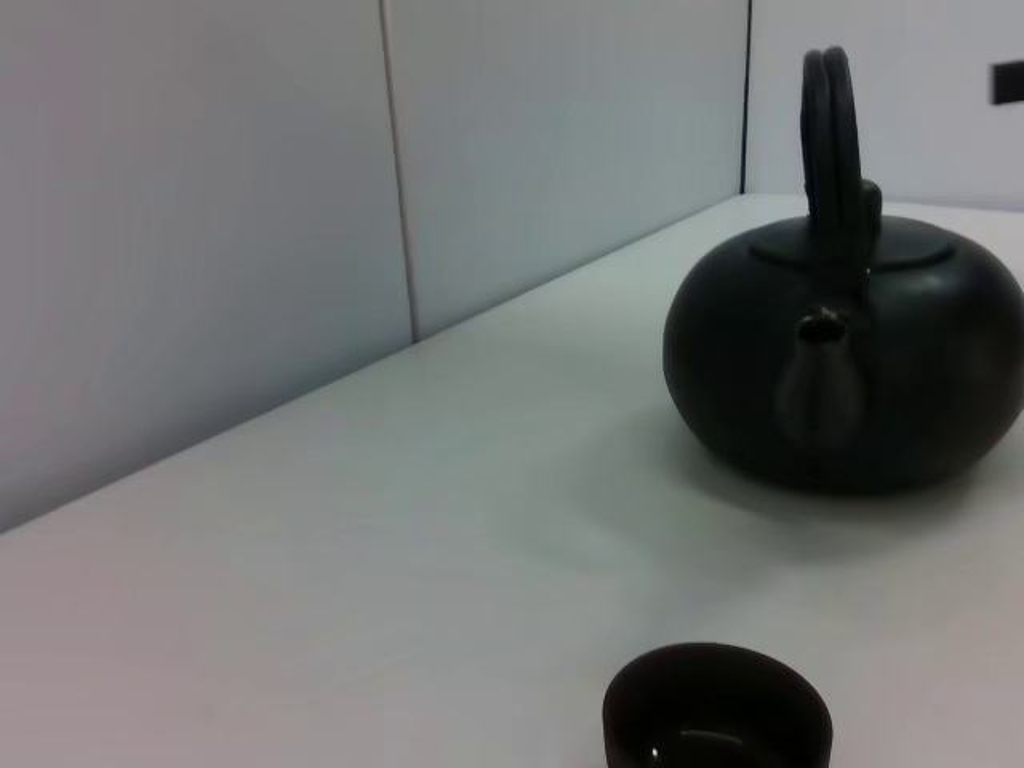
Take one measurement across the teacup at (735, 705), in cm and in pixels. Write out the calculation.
Physical size ≈ 5.0 cm
Edge pixels: (604, 705), (824, 705)
Apparent size = 824 − 604 = 220 px
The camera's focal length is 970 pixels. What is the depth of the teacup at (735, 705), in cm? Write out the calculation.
Depth = focal length × physical size ÷ apparent size = 970 × 5.0 ÷ 220 = 22.0 cm
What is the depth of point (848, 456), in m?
0.33
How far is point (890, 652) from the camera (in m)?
0.28
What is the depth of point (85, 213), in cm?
38.8
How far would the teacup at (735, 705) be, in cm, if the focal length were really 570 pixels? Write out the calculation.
Depth = focal length × physical size ÷ apparent size = 570 × 5.0 ÷ 220 = 13.0 cm
